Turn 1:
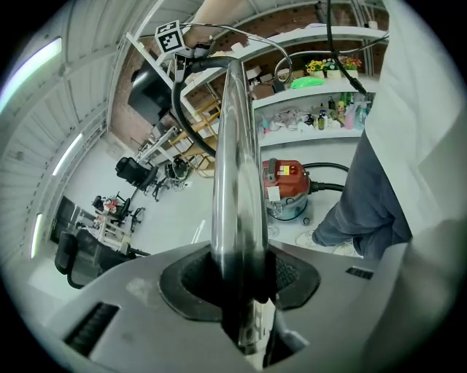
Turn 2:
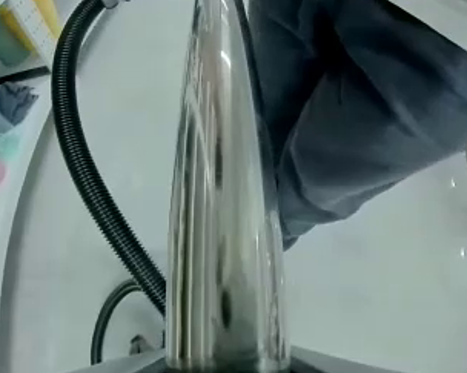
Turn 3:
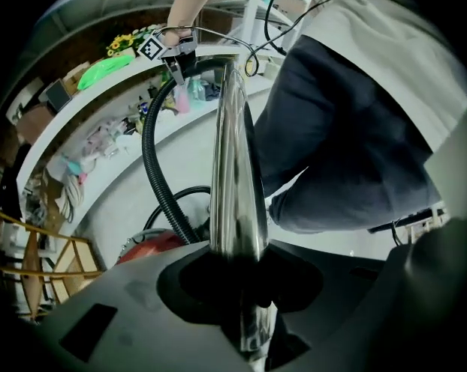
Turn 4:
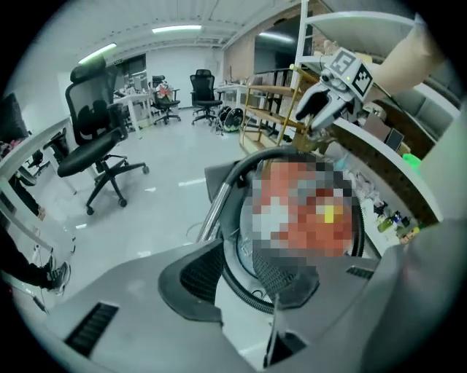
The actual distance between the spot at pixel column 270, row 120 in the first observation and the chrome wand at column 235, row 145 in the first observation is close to 136 cm.
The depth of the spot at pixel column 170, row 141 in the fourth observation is 136 cm.
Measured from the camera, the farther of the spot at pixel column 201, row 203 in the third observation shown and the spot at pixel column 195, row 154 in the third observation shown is the spot at pixel column 195, row 154 in the third observation shown.
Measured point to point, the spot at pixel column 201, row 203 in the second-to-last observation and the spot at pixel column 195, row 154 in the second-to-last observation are 37 cm apart.
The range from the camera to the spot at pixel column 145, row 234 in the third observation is 26 cm.
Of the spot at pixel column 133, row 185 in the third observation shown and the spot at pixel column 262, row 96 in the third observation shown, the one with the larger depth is the spot at pixel column 262, row 96 in the third observation shown.
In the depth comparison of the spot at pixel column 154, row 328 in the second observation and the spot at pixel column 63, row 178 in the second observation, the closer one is the spot at pixel column 154, row 328 in the second observation.
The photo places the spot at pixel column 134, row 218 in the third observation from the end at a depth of 75 cm.
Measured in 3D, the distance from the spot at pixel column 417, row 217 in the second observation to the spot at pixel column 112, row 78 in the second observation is 149 cm.
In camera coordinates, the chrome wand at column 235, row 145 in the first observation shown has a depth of 10 cm.
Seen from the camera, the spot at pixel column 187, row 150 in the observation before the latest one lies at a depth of 79 cm.
